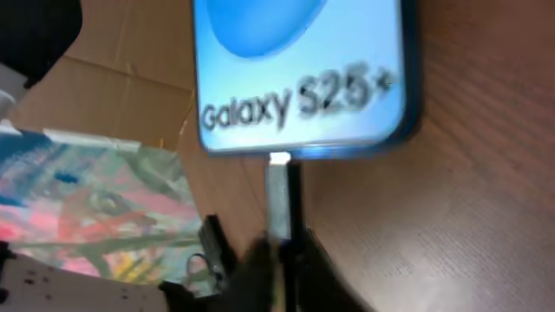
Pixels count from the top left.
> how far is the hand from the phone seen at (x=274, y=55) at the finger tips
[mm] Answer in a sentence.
Right now, the phone seen at (x=274, y=55) is 65 mm from the gripper tips.
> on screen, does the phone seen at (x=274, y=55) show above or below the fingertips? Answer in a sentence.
In the image, the phone seen at (x=274, y=55) is above the fingertips.
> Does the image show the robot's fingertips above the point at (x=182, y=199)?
No.
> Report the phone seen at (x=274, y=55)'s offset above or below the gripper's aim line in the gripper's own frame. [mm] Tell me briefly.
You'd move 64 mm up.
